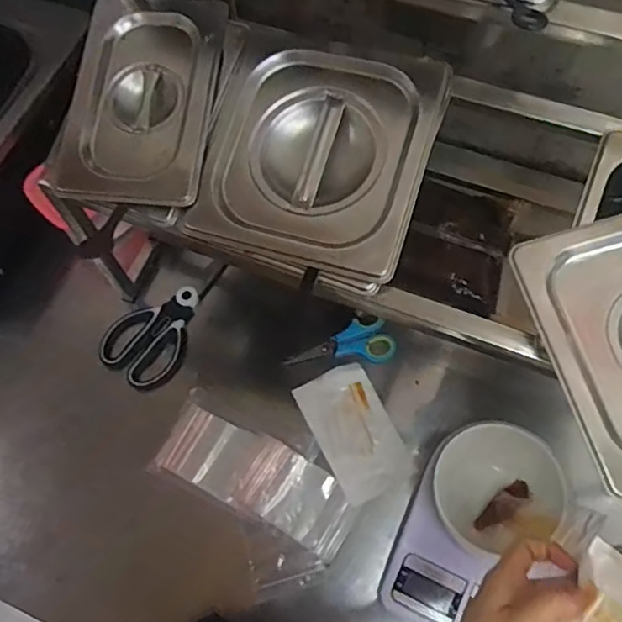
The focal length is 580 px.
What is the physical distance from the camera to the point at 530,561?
391mm

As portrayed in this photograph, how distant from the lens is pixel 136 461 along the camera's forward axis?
595 mm

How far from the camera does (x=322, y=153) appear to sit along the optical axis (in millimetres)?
440

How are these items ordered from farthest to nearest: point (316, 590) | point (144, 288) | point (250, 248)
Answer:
1. point (144, 288)
2. point (316, 590)
3. point (250, 248)

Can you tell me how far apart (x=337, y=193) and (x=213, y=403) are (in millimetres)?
283

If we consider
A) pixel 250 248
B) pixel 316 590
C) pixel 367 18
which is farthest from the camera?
pixel 367 18

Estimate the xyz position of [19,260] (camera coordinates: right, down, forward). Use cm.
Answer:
(-35.3, -6.2, 70.6)

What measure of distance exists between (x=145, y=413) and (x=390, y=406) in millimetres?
309

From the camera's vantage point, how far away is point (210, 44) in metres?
0.459

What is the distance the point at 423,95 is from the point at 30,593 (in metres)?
0.580

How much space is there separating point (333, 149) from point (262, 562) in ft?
1.256

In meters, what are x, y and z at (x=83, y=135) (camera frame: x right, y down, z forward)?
(-0.177, -0.136, 0.453)

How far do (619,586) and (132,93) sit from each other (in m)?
0.483

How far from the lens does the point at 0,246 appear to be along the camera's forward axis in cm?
68.3

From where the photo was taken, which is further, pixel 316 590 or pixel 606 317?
pixel 316 590

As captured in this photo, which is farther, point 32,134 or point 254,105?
point 32,134

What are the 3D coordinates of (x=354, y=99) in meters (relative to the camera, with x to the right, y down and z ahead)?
(0.032, -0.159, 0.437)

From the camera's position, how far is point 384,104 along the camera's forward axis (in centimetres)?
43.4

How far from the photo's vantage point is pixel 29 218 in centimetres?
70.4

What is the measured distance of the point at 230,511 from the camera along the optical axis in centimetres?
57.0

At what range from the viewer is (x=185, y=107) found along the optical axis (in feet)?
1.480

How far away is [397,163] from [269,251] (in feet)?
0.370

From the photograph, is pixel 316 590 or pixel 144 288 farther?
pixel 144 288
